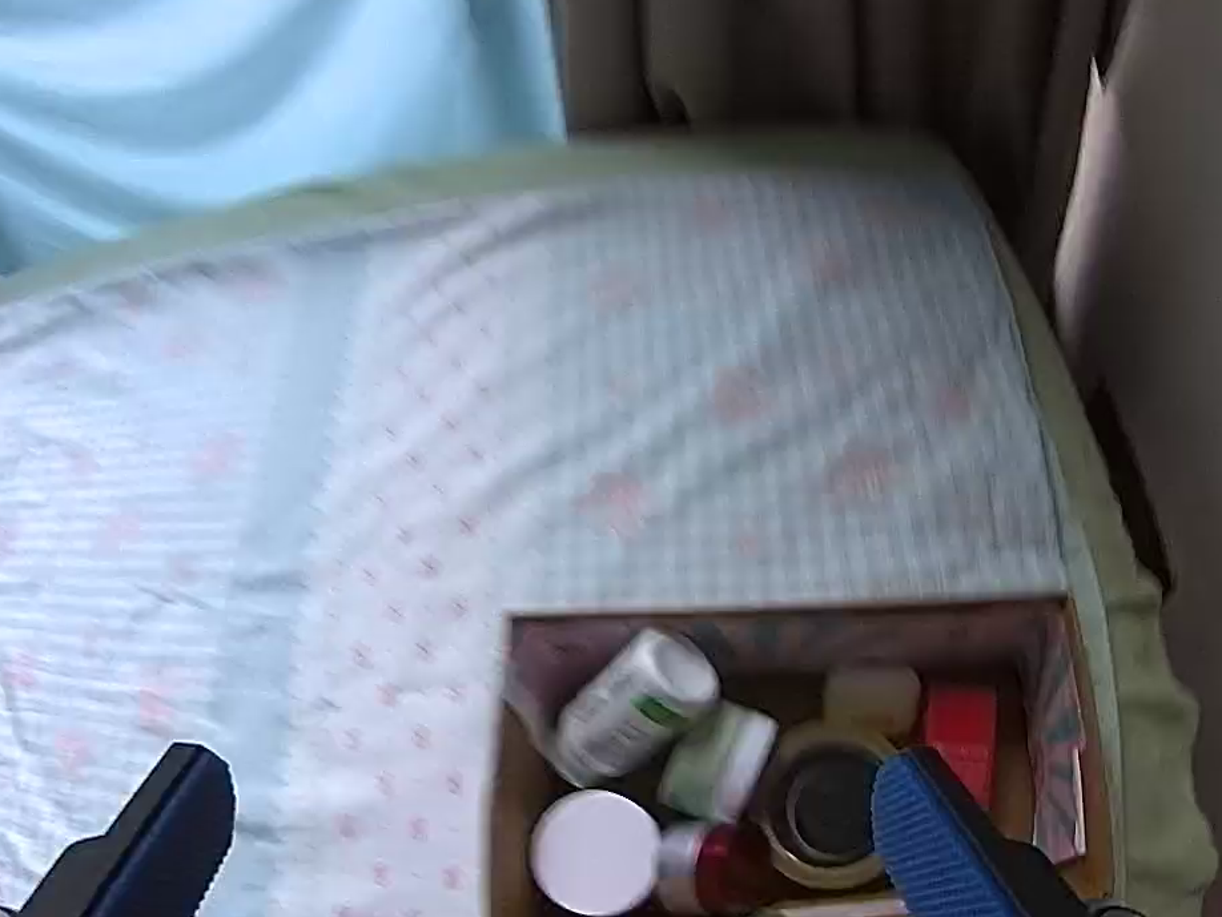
If the robot picked up the cardboard box located at (1085, 753), it would carry it to the white bottle located at (632, 703) by moving it to the left in the frame.
Which way the green-and-white jar located at (719, 760) moves to reach the cardboard box located at (1085, 753), left or right in the image: right.
To place the red carton located at (961, 733) at the red-and-silver tin located at (712, 867), the robot would have to move it horizontally to the left in the image.
From the camera's view, relative to the white-lidded jar located at (595, 853), the cardboard box located at (1085, 753) is on the right.
Compared with the small cream case located at (872, 694), the cardboard box located at (1085, 753) sits to the right in the photo.
